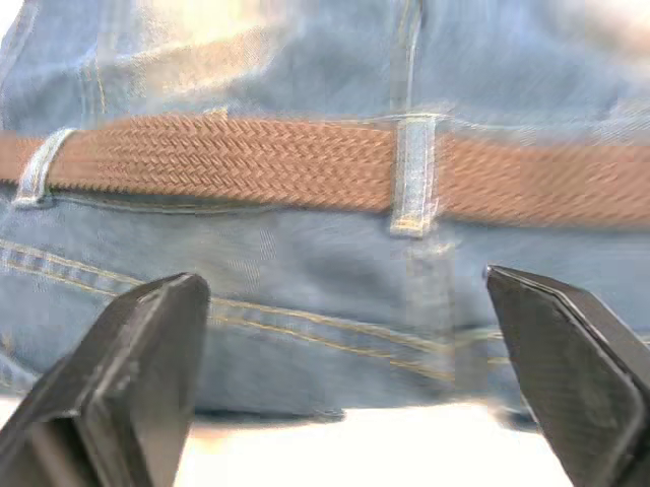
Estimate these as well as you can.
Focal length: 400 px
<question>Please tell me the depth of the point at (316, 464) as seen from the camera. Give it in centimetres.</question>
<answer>Close to 11.4 cm.</answer>
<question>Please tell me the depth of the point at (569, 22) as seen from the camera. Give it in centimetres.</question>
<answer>Close to 12.9 cm.</answer>
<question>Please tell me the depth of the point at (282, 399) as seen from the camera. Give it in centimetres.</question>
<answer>Close to 11.0 cm.</answer>
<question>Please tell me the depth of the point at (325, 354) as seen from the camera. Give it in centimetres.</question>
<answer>Close to 10.9 cm.</answer>
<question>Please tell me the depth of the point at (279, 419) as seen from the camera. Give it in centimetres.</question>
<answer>Close to 11.2 cm.</answer>
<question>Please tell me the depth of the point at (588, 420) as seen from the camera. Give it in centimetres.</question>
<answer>Close to 6.4 cm.</answer>
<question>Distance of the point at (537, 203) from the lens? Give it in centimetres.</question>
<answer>About 11.2 cm from the camera.</answer>
